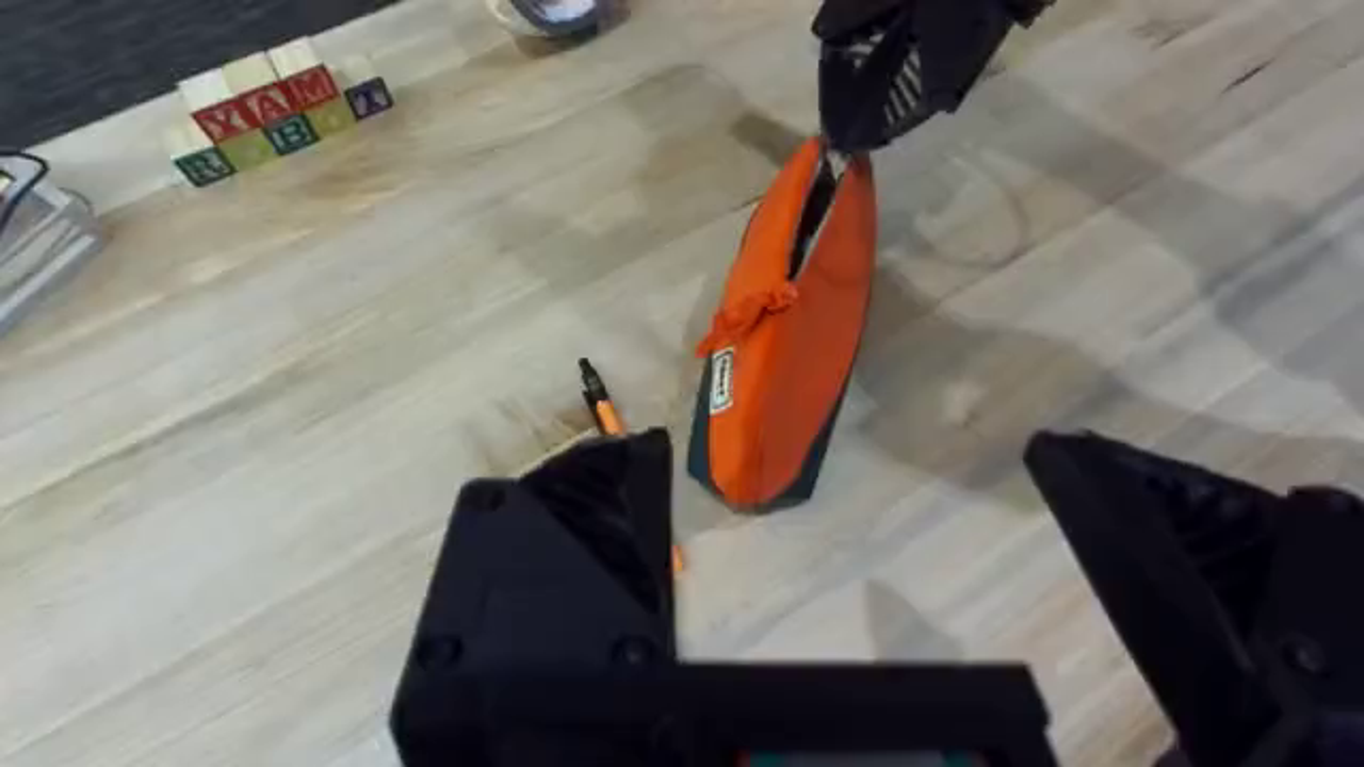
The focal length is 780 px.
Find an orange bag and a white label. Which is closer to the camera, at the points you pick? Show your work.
Orange bag: pixel (778, 348), depth ≈ 40.1 cm
White label: pixel (721, 361), depth ≈ 44.1 cm
Comparison: 40.1 < 44.1
Answer: orange bag
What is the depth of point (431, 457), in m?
0.47
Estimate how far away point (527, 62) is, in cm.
60.2
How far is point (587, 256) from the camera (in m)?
0.53
